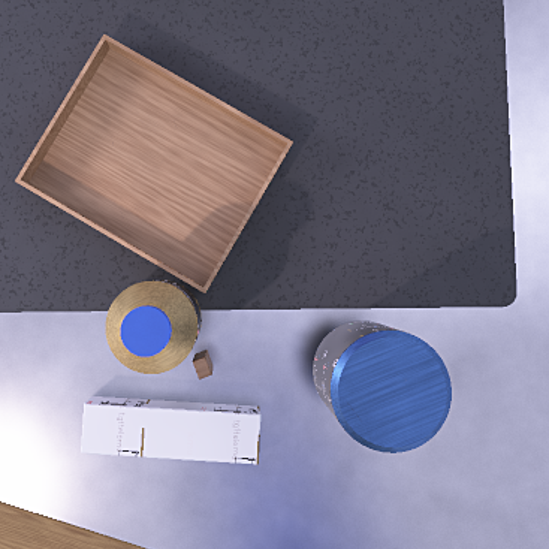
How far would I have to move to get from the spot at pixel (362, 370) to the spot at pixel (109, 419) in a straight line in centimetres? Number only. 19
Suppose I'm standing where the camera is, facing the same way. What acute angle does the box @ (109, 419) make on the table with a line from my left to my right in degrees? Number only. 3
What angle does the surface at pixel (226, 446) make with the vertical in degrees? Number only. 90
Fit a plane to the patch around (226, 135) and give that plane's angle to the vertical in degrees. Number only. 90
